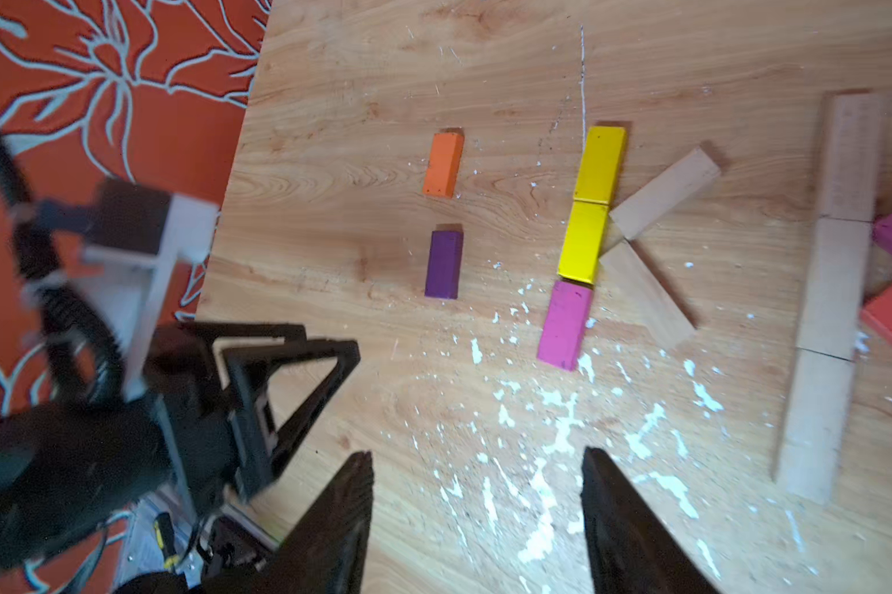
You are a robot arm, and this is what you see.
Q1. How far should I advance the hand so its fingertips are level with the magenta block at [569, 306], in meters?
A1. Something like 0.189 m.

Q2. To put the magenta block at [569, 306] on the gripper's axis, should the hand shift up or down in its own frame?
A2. It's down.

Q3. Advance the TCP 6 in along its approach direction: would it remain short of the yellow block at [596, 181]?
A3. Yes

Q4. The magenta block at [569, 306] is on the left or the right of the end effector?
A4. I'd say right.

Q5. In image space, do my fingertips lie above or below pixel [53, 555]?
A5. The fingertips appear above pixel [53, 555] in the camera image.

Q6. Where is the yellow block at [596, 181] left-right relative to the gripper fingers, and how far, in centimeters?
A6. Looks like 9.0 cm to the right.

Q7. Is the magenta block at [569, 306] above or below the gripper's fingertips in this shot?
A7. The magenta block at [569, 306] appears above the gripper's fingertips in the shot.

